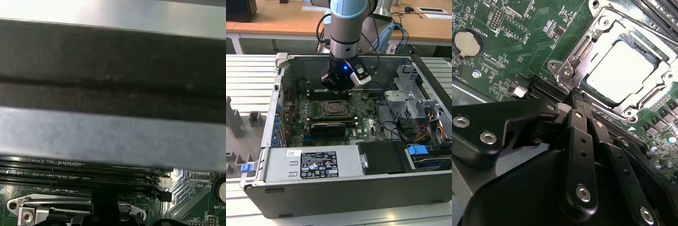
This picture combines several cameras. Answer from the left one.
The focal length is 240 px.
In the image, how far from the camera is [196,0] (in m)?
0.228

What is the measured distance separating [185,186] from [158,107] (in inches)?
6.68

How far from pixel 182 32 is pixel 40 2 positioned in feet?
0.432

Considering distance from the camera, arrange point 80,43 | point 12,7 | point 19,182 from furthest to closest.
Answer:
point 12,7 > point 19,182 > point 80,43

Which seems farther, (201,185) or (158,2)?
(158,2)

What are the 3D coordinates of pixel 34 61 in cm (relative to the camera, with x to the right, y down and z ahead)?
(-1.1, -0.7, 3.2)

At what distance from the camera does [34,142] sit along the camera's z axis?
0.032 metres

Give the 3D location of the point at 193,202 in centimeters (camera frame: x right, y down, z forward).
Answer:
(6.0, 6.7, 18.7)

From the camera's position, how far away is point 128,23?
21.9 cm

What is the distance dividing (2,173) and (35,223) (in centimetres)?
4.3

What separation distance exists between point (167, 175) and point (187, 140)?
0.146m

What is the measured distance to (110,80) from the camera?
1.32 inches

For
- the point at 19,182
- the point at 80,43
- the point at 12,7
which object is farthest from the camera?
the point at 12,7

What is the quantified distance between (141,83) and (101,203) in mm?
119

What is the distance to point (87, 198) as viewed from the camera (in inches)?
6.92

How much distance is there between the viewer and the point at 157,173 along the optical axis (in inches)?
6.89

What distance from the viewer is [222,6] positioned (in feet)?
0.754

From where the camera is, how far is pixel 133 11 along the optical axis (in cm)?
22.0

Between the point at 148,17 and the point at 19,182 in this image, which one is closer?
the point at 19,182

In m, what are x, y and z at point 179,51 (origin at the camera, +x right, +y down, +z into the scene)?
(0.009, -0.009, 0.035)

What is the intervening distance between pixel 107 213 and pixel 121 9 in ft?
0.573

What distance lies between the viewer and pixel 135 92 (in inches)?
1.35
